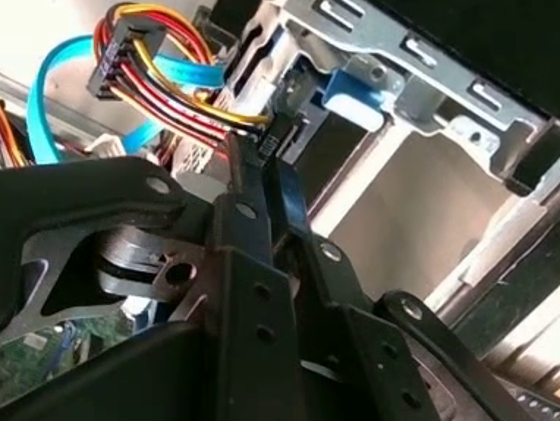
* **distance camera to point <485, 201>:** 0.207 meters
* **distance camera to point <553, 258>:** 0.175 meters
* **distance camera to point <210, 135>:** 0.170 meters
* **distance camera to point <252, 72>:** 0.190 meters
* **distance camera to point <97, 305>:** 0.112 meters
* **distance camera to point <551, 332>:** 0.438 meters
